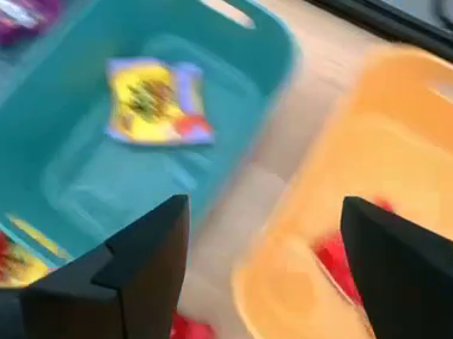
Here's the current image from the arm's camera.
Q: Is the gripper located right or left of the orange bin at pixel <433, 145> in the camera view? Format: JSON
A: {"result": "left"}
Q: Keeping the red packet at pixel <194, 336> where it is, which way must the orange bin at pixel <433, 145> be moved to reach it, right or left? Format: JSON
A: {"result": "left"}
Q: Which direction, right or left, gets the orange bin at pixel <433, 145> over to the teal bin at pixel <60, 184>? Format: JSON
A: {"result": "left"}
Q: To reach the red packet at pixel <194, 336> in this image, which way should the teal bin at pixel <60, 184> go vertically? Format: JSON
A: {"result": "down"}
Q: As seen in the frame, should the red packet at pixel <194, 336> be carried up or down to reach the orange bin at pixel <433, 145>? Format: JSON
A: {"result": "up"}
